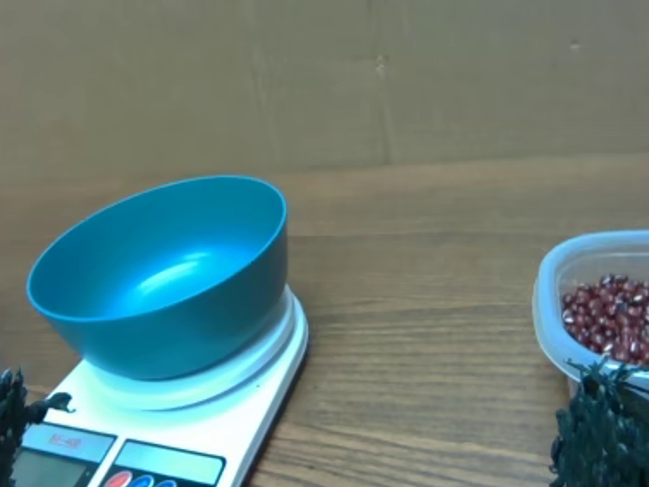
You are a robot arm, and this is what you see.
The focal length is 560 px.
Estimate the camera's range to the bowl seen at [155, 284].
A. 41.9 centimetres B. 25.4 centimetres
A
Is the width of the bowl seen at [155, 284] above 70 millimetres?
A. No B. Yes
B
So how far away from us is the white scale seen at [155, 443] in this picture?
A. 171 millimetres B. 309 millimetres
B
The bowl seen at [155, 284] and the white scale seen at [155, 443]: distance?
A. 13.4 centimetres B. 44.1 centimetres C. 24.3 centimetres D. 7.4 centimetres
A
